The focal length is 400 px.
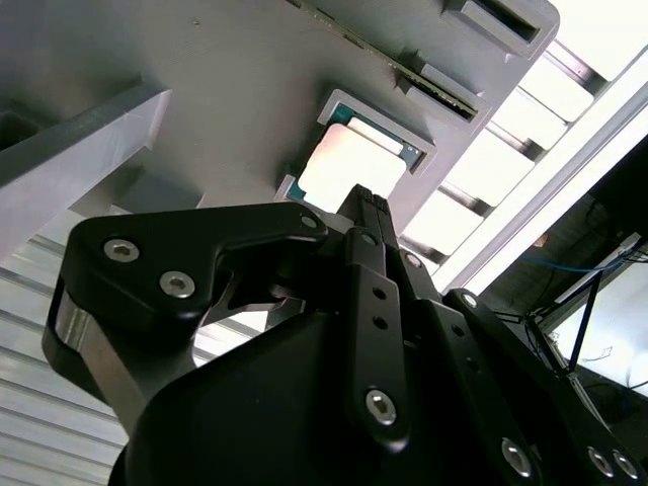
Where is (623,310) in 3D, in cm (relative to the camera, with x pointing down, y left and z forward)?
(20.8, -89.7, 118.2)

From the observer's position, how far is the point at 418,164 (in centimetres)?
19.5

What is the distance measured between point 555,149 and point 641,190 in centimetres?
97.2

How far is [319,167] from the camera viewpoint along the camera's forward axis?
0.194m

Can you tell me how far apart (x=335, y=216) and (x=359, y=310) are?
2.55 inches

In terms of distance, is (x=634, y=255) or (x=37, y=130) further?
(x=634, y=255)

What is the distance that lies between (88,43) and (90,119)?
6.6 centimetres

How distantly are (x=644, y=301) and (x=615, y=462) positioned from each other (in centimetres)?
140.4

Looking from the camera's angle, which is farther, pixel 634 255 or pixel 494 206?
pixel 634 255

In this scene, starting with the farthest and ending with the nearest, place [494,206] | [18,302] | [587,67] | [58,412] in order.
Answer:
1. [58,412]
2. [18,302]
3. [494,206]
4. [587,67]

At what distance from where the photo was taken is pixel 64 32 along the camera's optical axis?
178 mm

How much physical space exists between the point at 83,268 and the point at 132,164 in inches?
6.22

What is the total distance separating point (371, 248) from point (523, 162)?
13.7 centimetres

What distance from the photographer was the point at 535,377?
3.75 inches

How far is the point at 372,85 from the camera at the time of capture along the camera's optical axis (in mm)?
187

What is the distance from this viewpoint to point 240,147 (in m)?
0.205

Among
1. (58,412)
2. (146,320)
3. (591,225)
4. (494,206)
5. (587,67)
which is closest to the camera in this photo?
(146,320)

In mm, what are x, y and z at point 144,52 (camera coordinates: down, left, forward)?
(-86, 82, 182)

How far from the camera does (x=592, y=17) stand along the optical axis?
0.578ft

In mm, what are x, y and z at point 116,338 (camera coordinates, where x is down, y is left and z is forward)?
(18, 38, 73)

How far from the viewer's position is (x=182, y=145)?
0.205 meters

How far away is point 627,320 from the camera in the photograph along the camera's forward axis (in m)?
1.204
